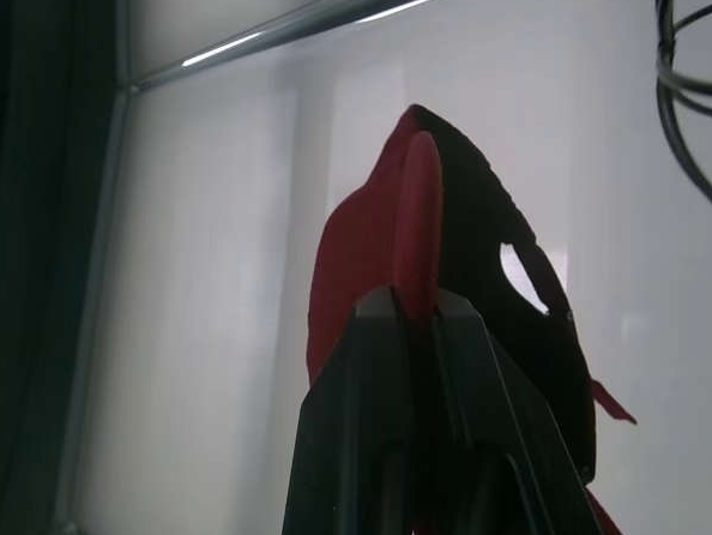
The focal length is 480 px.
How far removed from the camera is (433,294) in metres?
0.08

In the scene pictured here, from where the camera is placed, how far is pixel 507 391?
6.8 cm

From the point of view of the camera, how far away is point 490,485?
0.203 feet

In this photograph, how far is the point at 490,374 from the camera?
0.07 m

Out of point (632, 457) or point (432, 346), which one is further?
point (632, 457)

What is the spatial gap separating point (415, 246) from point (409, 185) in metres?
0.01

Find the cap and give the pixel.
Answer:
[391,232]

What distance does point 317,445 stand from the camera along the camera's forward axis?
64 millimetres

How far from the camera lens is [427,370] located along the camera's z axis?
72mm

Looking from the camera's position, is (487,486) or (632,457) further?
(632,457)

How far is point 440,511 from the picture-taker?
0.07 meters

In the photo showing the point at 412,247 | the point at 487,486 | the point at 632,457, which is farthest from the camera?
the point at 632,457

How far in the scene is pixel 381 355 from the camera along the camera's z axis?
0.226ft

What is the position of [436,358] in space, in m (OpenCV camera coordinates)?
(0.012, 0.014, 0.072)

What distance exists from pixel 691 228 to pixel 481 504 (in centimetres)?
22.0

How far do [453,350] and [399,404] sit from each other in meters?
0.01

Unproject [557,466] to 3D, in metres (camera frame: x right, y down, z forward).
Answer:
(0.027, 0.026, 0.062)
